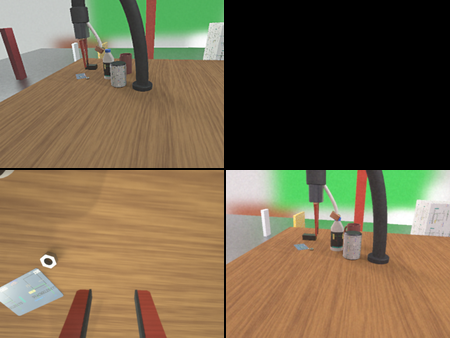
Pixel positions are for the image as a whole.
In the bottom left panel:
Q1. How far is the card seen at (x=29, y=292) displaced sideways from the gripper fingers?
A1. 11.5 centimeters to the left.

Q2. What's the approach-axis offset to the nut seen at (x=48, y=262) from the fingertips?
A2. That'd be 9.2 centimeters.

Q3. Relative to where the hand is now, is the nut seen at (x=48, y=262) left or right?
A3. Left, as far as I can tell.

